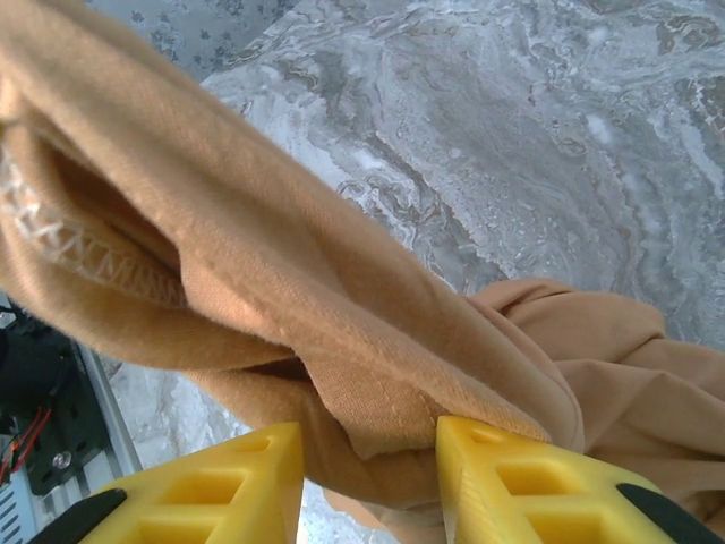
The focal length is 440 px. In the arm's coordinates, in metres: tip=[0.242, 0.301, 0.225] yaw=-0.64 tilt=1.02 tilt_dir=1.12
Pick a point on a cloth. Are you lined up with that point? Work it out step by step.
Cloth: pixel (197, 266)
Spot straight below the gripper: (369, 440)
Error right in the picture: about -0.012 m
Error up in the picture: about 0.017 m
Picture right, in the arm's axes = (cos(yaw), sin(yaw)) = (cos(-0.64), sin(-0.64)) = (0.802, -0.597)
Picture up, in the arm's axes = (-sin(yaw), cos(yaw)) = (0.597, 0.802)
Move = error right * picture right + error up * picture up = -0.012 * (0.802, -0.597) + 0.017 * (0.597, 0.802) = (0.001, 0.021) m
Target = tip + move = (0.242, 0.301) + (0.001, 0.021) = (0.243, 0.322) m
Distance to move = sqrt(0.001^2 + 0.021^2) = 0.021 m
Lined up (within 0.02 m)? 0.021 >= 0.02, so no
